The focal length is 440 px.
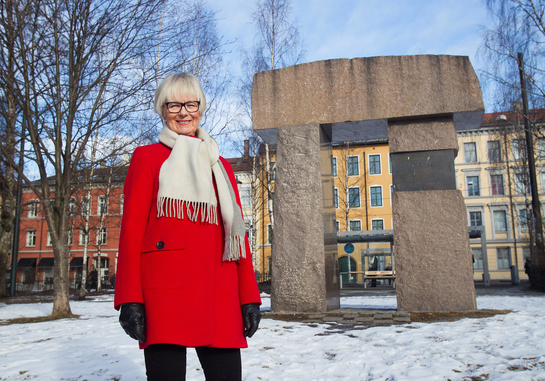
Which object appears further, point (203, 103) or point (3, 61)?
point (3, 61)

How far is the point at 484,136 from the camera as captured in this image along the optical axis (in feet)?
128

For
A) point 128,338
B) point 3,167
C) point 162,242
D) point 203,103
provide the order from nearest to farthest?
point 162,242
point 203,103
point 128,338
point 3,167

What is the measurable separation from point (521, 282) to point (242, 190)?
21.3 m

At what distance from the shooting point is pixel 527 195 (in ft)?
117

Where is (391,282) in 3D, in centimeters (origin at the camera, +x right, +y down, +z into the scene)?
(677, 525, 2489)

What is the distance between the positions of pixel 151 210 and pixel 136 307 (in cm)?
43

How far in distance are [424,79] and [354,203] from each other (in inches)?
1088

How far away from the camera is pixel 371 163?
124 feet

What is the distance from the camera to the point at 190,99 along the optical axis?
7.07 ft

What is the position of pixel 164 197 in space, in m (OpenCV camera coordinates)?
(-0.47, 0.03, 1.88)

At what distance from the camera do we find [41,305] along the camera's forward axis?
11805mm

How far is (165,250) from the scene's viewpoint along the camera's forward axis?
1.82m

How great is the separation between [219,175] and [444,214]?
497cm

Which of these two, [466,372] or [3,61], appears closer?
[466,372]

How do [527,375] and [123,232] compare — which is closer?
[123,232]

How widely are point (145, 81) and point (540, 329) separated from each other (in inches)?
293

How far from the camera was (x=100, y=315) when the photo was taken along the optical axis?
8.69 meters

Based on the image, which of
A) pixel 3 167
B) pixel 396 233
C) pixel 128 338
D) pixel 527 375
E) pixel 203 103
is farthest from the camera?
pixel 3 167

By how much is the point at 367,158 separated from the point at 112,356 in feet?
116

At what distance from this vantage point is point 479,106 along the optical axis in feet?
20.3

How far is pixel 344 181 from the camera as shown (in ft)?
105

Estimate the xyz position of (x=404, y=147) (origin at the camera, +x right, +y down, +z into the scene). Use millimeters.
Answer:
(2005, -659, 6637)
